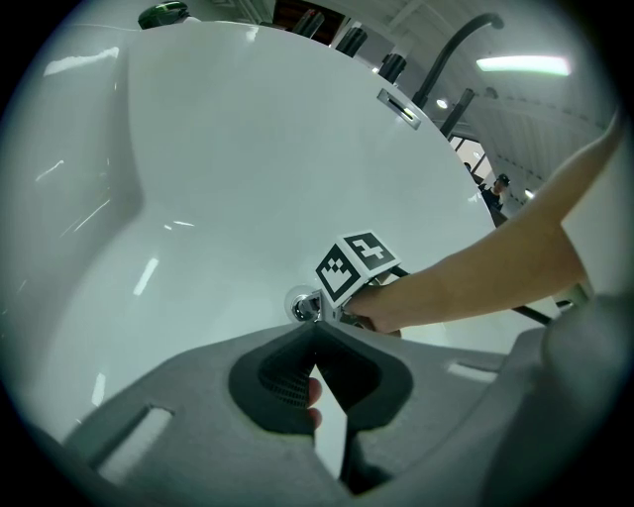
[request] what is distance of the point at column 367, row 261 to the camera
(in inches) No need to be exact.
[reply] 6
[request] Work out how far the point at column 367, row 261 is from the point at column 357, row 317. (in inches) No need to be exact.
[reply] 3
[request] What's the camera's distance to the point at column 353, row 269, in inches? No need to be exact.
[reply] 6
[request] Does the point at column 357, row 317 fall at a range of less than 9 in from the camera?
[reply] yes
[request] How much distance separates the camera from the point at column 390, row 302, in inches? No need to be exact.
[reply] 6
